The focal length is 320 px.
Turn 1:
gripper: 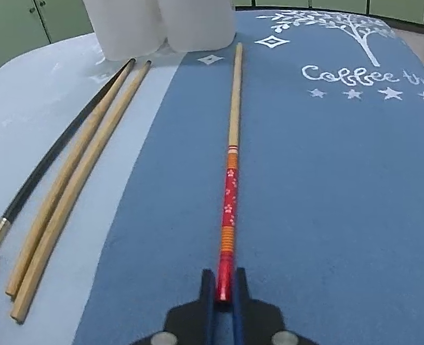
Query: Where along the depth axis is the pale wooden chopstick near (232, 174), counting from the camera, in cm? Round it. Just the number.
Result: 16
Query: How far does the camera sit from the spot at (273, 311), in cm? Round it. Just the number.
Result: 9
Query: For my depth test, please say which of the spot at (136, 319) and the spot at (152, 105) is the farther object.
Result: spot at (152, 105)
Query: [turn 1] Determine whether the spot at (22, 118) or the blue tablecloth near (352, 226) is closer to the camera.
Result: blue tablecloth near (352, 226)
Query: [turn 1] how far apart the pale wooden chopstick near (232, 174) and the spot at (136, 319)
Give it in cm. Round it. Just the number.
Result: 8
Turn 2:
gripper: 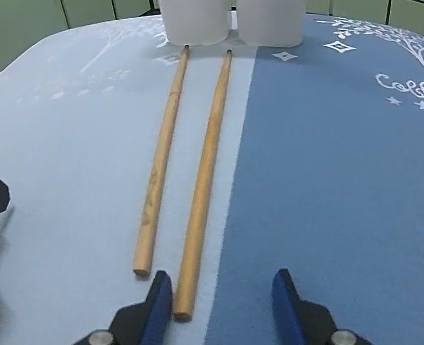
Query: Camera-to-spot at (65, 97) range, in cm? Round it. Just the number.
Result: 27
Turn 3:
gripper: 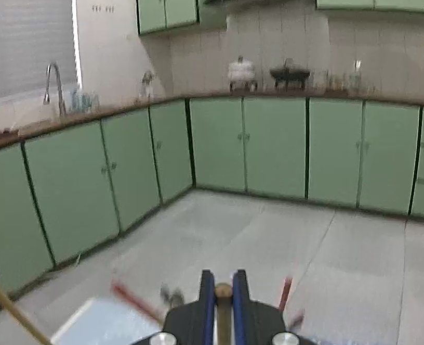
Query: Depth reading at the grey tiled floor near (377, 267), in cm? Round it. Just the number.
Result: 141
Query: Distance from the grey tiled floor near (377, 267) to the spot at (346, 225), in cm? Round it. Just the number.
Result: 47
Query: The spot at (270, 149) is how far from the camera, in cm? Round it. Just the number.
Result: 222
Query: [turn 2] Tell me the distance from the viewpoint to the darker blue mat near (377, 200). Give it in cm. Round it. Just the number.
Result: 15
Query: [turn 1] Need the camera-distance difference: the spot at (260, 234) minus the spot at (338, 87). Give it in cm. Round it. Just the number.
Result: -8
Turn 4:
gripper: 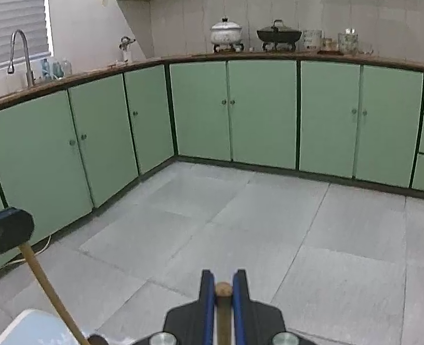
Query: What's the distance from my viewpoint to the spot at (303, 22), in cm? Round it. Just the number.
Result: 212
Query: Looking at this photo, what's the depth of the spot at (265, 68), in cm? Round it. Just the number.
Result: 187
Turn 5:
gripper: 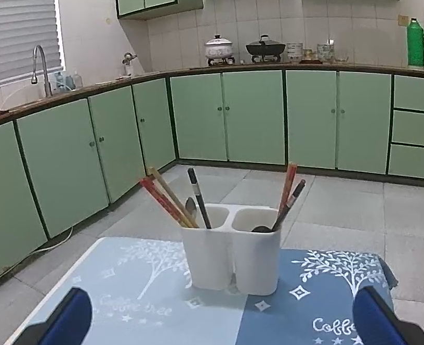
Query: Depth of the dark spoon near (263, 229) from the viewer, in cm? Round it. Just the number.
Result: 43
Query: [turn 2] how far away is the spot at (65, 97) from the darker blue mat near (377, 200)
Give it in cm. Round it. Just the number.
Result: 26
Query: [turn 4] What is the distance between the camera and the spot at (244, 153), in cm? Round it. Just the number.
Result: 218
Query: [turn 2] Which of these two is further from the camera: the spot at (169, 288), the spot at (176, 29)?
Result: spot at (176, 29)
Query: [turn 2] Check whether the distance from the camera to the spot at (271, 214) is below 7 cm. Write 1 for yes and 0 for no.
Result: 0
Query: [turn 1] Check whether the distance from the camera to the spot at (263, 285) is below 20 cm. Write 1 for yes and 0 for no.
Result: 1
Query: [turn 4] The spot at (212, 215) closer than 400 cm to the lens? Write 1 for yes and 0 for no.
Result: 1
